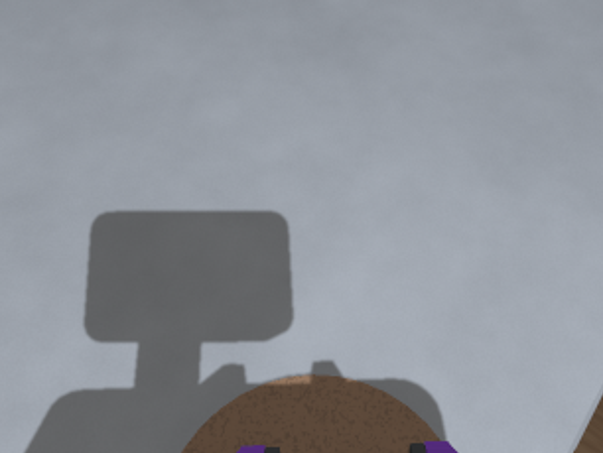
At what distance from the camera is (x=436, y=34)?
0.308m

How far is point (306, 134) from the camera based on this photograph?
0.275m

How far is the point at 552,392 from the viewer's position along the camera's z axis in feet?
0.707

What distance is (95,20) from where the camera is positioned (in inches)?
12.24

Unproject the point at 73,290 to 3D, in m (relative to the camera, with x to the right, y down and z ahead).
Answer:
(-0.082, 0.023, 0.236)

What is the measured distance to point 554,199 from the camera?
0.846ft

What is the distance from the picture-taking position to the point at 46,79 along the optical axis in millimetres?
291

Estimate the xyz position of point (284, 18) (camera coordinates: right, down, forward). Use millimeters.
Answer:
(-8, -100, 313)

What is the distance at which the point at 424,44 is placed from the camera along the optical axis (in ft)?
0.999

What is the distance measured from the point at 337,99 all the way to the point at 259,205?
6.5cm

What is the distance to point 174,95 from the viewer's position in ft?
0.940

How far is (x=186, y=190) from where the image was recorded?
260 millimetres

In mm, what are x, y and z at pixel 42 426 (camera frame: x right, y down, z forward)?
(-83, 64, 211)
